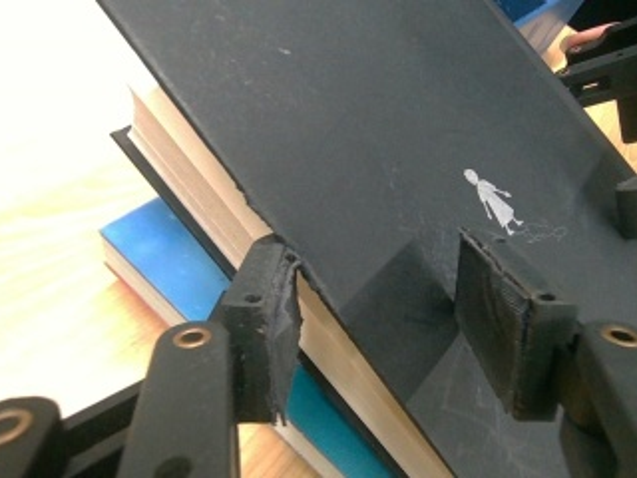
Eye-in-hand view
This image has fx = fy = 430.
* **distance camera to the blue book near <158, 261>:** 173mm.
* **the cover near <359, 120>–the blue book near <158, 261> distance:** 104mm.
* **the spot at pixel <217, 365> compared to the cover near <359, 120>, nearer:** The spot at pixel <217, 365>.
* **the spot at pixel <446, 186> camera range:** 121mm.
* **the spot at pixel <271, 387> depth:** 69mm.
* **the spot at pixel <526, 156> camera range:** 153mm.
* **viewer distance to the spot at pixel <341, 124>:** 108mm.
